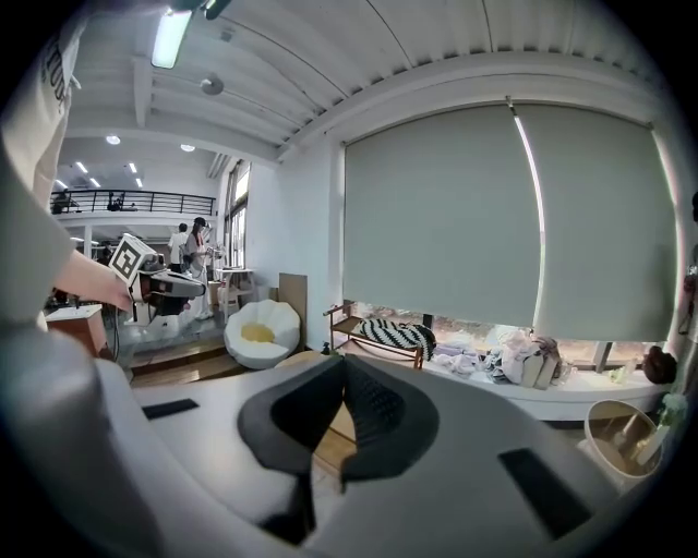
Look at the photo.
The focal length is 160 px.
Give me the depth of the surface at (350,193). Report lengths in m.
1.658

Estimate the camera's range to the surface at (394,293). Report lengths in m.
1.443

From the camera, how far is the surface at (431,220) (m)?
1.193

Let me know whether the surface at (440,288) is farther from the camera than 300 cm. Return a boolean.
false

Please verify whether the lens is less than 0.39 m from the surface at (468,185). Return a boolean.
false

